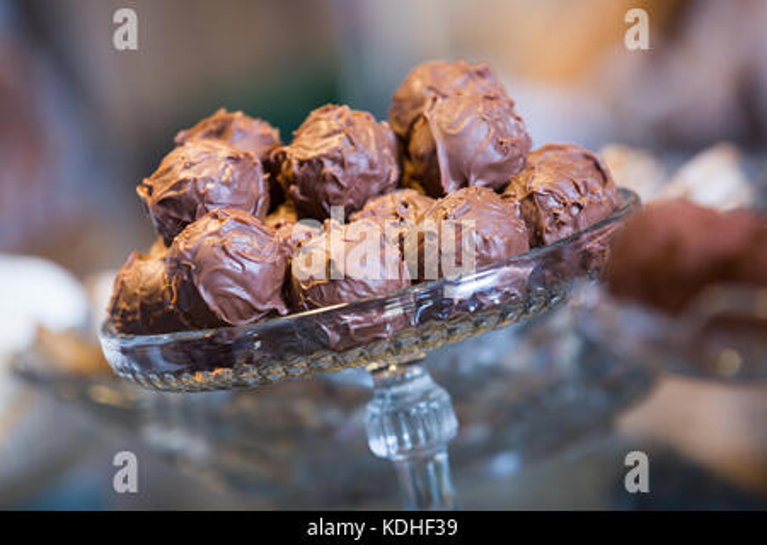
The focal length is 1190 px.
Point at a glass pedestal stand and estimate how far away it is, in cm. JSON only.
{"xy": [413, 433], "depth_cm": 35.9}
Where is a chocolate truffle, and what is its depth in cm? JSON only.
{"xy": [203, 186], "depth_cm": 35.8}
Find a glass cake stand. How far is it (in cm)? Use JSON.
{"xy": [377, 348], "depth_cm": 32.4}
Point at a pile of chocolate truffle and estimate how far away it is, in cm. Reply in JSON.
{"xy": [355, 177], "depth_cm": 36.2}
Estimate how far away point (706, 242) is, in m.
0.415
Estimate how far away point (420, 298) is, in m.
0.319
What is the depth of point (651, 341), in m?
0.377
